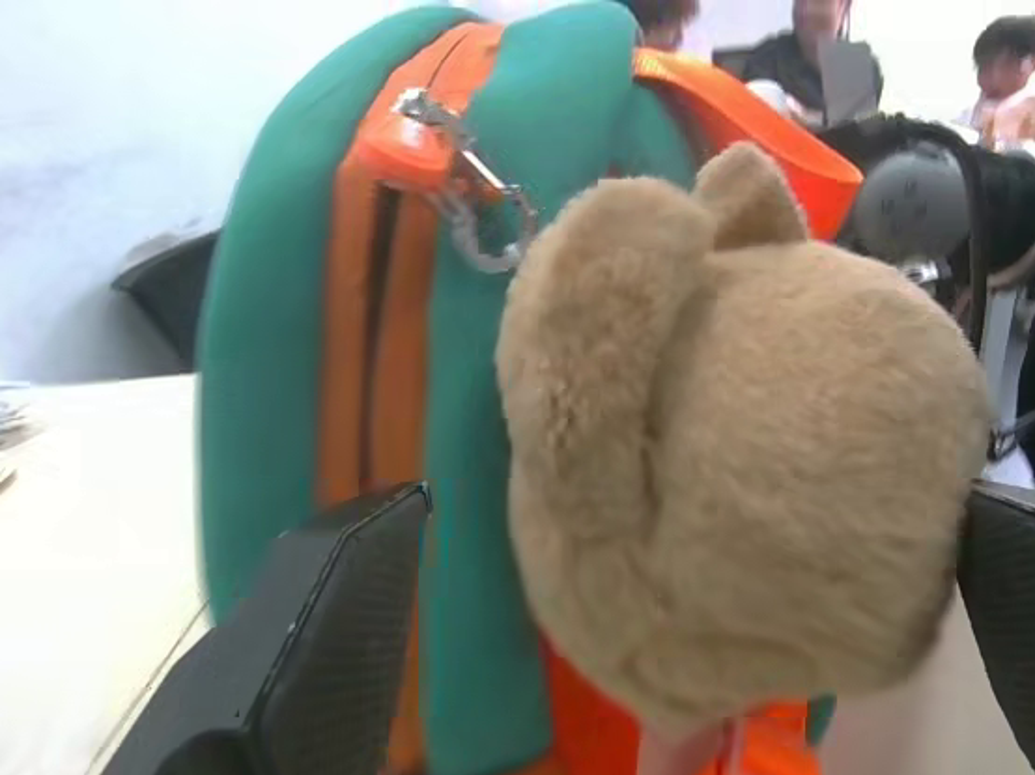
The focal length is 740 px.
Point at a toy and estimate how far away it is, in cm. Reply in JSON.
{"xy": [748, 409], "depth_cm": 8.8}
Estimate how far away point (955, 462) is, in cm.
9.0
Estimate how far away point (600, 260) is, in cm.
8.9
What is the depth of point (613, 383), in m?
0.09
